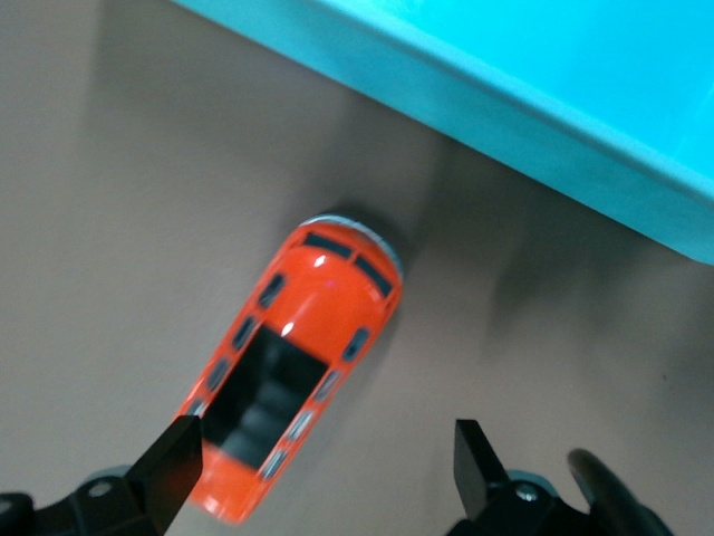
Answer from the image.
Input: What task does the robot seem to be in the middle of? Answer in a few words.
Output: Picking up a toy vehicle
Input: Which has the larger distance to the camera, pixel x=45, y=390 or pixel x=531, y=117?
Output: pixel x=45, y=390
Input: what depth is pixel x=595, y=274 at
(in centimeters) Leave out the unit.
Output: 19.2
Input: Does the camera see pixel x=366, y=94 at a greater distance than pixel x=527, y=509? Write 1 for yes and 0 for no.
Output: 1
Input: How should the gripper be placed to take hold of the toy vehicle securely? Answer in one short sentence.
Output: Line the fingers up with its two long sides and close them gently around its body.
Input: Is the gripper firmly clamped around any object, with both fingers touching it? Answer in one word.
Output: No
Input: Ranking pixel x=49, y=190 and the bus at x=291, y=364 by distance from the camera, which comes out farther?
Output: pixel x=49, y=190
